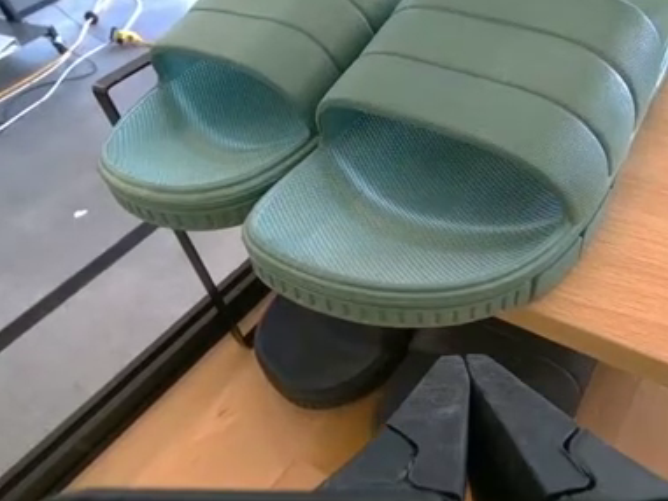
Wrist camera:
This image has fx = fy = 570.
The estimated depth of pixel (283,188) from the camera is 20 cm.
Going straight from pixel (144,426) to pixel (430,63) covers 27 cm.
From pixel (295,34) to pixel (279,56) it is 1 cm.
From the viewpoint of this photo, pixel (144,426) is 35 cm away.
